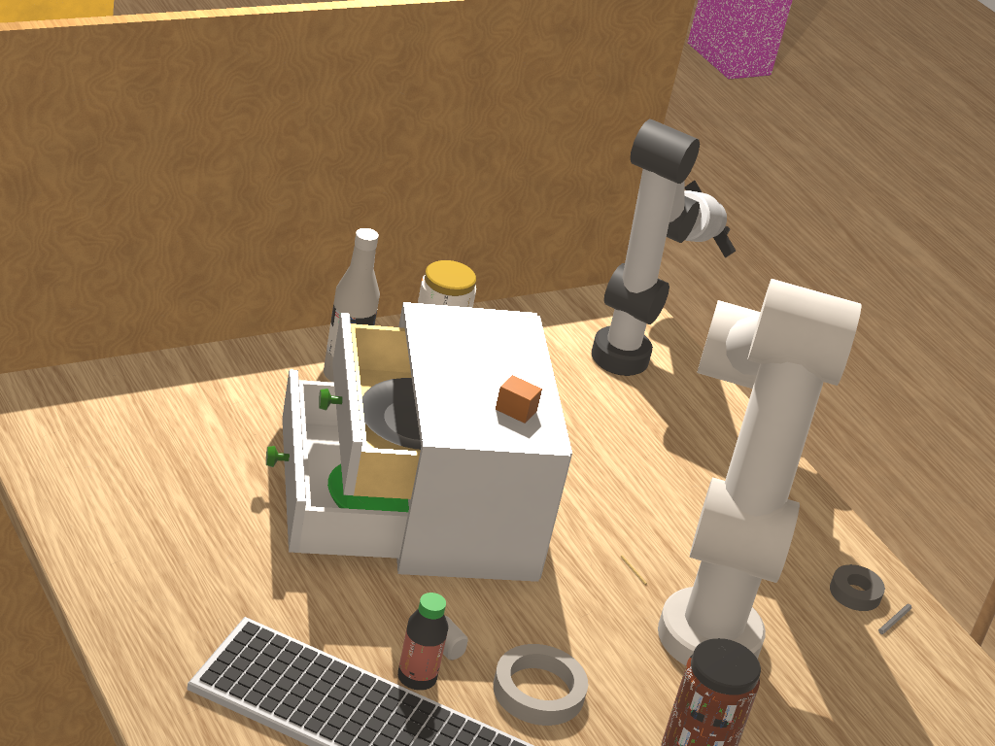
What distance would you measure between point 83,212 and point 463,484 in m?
0.650

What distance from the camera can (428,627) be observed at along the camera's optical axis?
7.294 ft

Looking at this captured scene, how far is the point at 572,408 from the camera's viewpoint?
277.7 cm

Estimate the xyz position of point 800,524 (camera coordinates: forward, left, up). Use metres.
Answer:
(2.654, -0.409, -0.204)

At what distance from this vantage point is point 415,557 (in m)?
2.415

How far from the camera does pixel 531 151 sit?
288.9 centimetres

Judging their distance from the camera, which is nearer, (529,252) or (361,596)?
(361,596)

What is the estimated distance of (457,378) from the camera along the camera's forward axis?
2.437 m

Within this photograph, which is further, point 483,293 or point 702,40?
point 702,40

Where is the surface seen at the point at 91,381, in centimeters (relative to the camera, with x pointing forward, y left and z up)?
(263.3, 54.4, -1.1)

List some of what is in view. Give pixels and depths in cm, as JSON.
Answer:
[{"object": "bottle", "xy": [424, 643], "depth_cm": 223.0}]

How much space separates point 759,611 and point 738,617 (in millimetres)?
135

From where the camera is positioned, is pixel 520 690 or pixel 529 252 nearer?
pixel 520 690

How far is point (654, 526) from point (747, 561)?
1.032 ft

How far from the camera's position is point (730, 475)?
2.301 meters

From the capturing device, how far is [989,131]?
5.857 meters

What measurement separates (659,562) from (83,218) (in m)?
0.879

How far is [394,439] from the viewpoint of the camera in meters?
2.445
